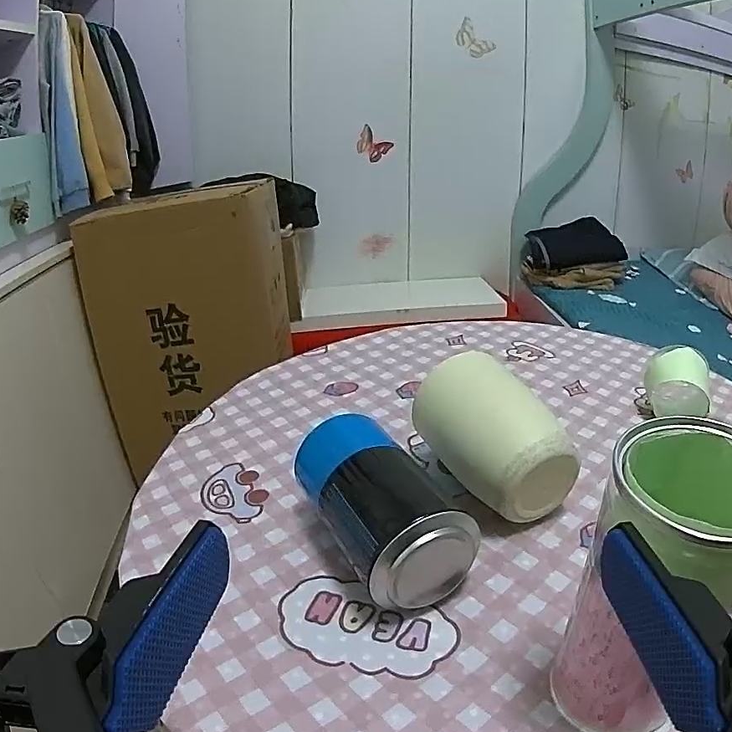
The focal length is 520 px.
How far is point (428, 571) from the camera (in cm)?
24.2
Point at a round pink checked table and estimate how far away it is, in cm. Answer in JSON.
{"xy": [378, 698], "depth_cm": 21.2}
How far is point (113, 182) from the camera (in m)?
1.097
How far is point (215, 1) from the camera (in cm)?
125.9
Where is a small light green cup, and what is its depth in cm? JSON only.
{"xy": [677, 381], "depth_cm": 38.4}
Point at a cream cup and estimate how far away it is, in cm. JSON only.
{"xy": [495, 447], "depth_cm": 29.5}
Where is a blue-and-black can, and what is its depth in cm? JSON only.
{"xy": [382, 510], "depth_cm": 24.6}
